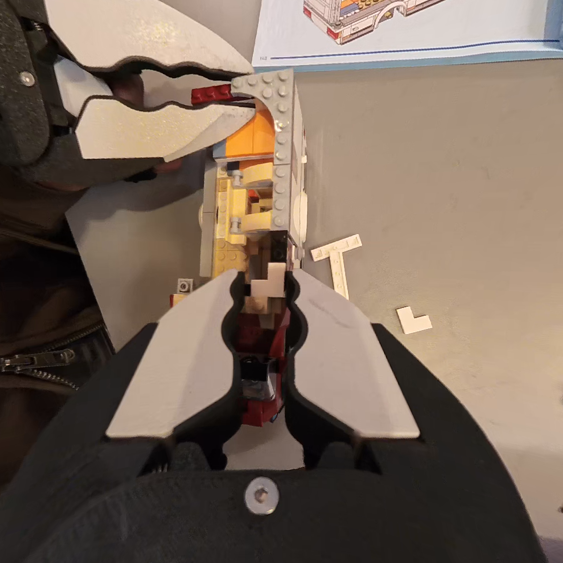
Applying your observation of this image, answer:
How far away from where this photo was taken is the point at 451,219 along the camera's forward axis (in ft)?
0.619

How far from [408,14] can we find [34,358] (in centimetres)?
32.4

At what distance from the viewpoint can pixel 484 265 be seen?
18.3 cm

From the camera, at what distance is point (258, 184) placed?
0.148 m

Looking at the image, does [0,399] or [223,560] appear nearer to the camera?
[223,560]

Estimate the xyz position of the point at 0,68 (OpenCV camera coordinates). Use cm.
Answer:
(-12.5, -9.4, 12.8)

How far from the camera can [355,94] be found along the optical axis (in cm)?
20.8

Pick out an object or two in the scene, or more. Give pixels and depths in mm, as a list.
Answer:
- open light blue instruction booklet (411, 17): 201 mm
- light grey studded arch plate (274, 93): 149 mm
- white L-shaped flat tile (268, 284): 137 mm
- white T-shaped plate assembly (337, 264): 195 mm

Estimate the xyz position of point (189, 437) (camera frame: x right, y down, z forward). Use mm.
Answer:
(-21, 35, 64)

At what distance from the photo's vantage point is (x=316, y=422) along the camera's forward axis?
6.8cm

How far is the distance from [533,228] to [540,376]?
0.278 feet

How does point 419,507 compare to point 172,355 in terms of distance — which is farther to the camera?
point 172,355

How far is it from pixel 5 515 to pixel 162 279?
0.610 feet

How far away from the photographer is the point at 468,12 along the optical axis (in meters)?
0.194

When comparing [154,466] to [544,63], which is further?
[544,63]

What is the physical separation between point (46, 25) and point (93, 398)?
169 millimetres

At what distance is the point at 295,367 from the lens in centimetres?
7.8

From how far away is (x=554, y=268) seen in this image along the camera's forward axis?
0.577 ft
